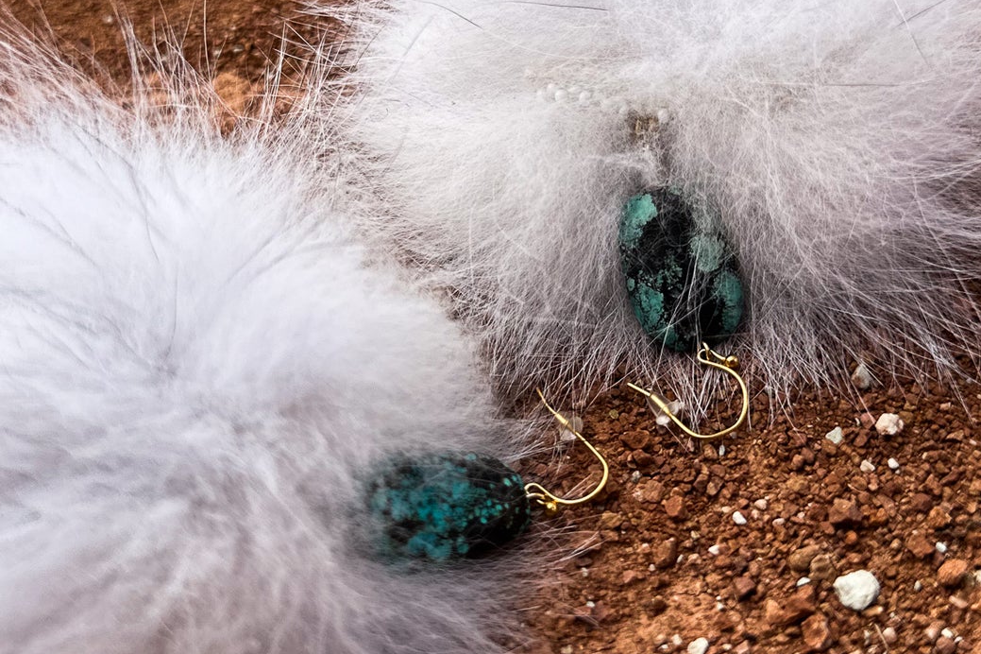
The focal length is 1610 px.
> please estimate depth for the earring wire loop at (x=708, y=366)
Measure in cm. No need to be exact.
About 21 cm.
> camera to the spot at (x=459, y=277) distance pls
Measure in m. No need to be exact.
About 0.21 m.
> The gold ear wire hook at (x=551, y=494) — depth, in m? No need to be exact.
About 0.20 m.
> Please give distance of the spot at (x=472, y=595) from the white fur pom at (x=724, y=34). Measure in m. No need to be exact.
About 0.08 m.
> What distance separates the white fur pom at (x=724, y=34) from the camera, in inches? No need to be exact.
About 8 in.
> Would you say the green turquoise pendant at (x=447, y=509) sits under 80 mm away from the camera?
No.
